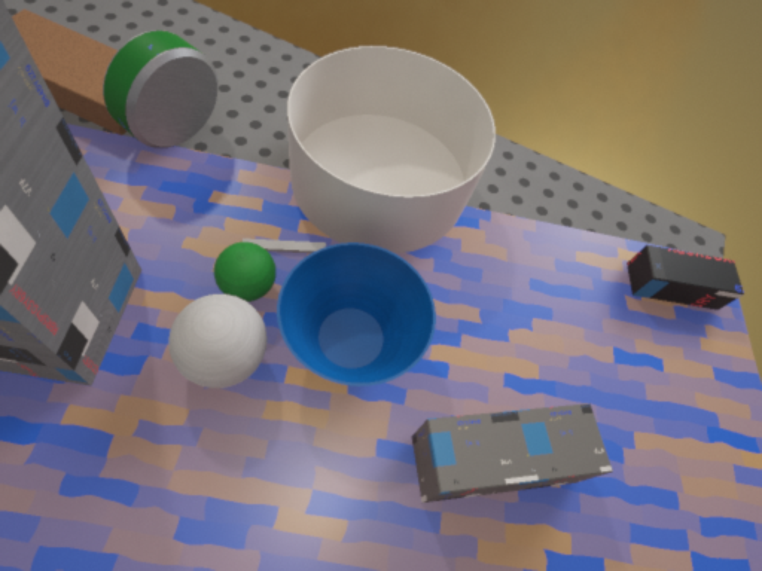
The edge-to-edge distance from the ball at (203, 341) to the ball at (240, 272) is 0.7 centimeters.
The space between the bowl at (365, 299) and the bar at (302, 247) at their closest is 4.2 centimeters.
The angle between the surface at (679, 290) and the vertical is 1 degree.
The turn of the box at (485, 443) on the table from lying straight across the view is 7 degrees.
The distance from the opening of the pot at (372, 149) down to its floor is 7.0 centimeters.
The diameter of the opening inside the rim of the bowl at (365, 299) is 9.9 centimeters.
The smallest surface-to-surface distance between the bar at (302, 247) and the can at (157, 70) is 10.8 centimeters.
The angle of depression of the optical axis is 59 degrees.
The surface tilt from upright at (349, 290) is 32 degrees.
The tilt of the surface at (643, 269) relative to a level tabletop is 89 degrees.
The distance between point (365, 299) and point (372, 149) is 15.9 centimeters.
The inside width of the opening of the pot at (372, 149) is 15.6 centimeters.
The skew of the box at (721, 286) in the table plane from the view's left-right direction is 6 degrees.
